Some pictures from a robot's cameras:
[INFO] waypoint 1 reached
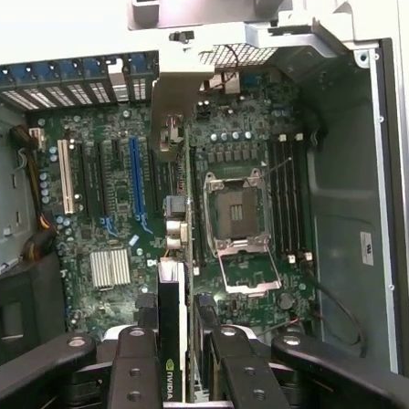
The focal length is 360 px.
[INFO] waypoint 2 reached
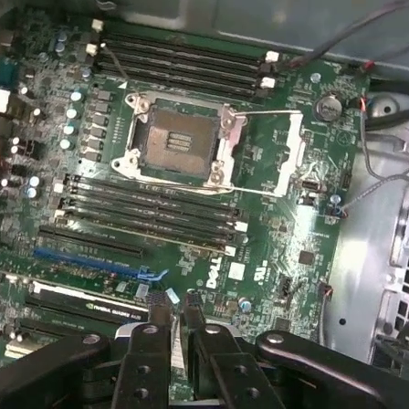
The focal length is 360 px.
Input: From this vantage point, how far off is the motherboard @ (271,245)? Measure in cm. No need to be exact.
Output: 29 cm.
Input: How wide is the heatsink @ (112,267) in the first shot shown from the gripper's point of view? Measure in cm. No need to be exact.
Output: 4 cm.
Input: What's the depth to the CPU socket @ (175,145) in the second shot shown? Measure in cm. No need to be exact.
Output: 30 cm.
